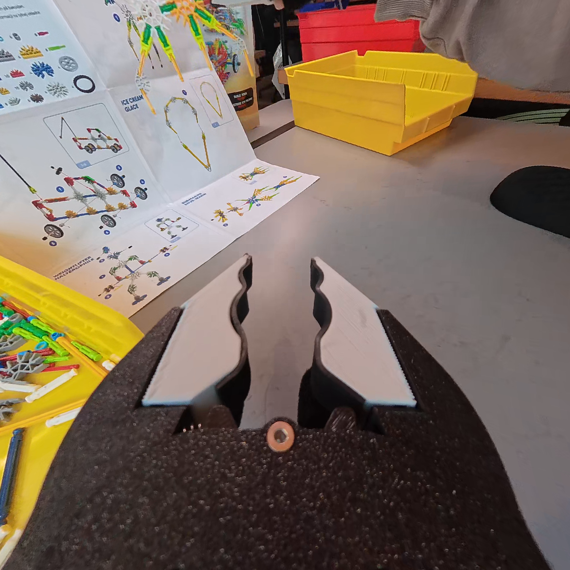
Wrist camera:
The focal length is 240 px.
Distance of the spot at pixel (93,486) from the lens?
0.048 m
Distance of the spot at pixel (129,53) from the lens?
0.292 m
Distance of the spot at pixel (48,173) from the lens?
0.268 m
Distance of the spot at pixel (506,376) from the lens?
0.175 m
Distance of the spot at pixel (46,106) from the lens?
0.252 m
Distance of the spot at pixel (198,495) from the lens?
0.044 m
